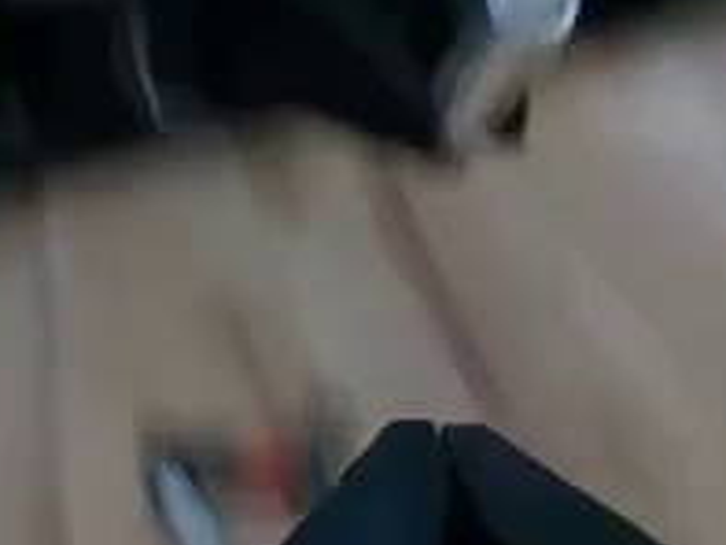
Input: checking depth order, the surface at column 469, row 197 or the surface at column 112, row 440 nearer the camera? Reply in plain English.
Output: That would be the surface at column 112, row 440.
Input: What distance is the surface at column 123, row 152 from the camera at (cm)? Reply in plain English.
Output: Depth: 60.6 centimeters.
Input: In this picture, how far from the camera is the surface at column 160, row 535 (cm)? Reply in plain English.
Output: Its depth is about 36.2 centimeters.
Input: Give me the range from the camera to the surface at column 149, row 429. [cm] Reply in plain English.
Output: It's roughly 40.8 centimeters from the lens.
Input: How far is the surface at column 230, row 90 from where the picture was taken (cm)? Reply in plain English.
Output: 23.2 centimeters, roughly.
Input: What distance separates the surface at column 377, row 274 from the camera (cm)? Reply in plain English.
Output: It's 46.9 centimeters away.
